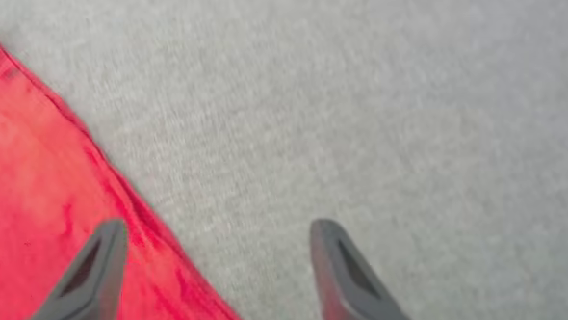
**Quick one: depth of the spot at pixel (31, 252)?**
about 20.2 cm

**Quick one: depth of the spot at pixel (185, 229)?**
about 19.4 cm

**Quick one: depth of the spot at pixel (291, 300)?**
about 17.5 cm

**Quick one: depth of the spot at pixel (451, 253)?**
about 17.7 cm

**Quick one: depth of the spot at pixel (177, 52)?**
about 24.7 cm

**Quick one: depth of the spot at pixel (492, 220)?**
about 18.0 cm

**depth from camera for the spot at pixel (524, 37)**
about 21.6 cm

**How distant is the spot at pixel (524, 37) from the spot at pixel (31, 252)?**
about 23.5 cm

